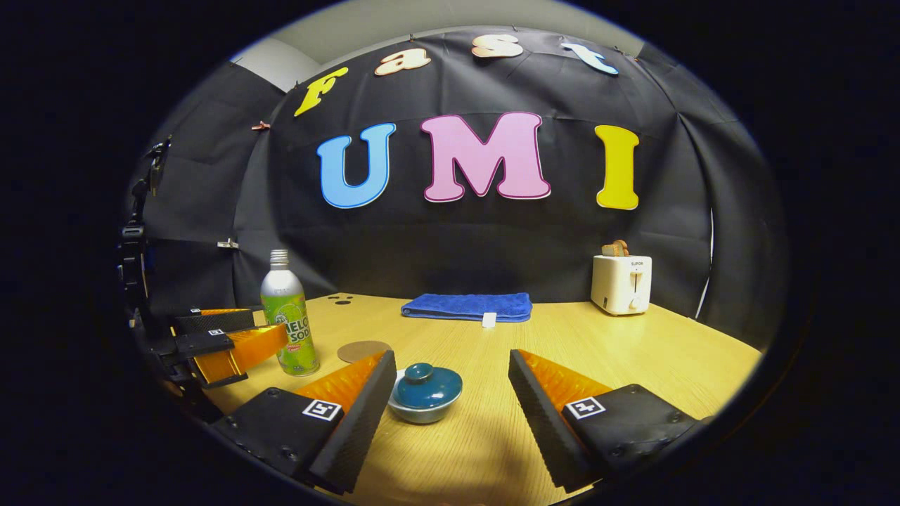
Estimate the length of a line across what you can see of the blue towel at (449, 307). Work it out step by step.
Actual size ≈ 36.9 cm
Endpoints: (401, 307), (531, 307)
Size in the image = 531 - 401 = 130 px
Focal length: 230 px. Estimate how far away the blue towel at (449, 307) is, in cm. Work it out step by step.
Depth = focal length * actual size / size in the image = 230 * 36.9 / 130 = 65.3 cm
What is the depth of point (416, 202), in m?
0.72
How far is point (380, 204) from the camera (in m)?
0.76
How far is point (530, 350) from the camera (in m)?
0.35
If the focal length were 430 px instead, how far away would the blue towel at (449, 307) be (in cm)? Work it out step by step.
Depth = focal length * actual size / size in the image = 430 * 36.9 / 130 = 122.1 cm
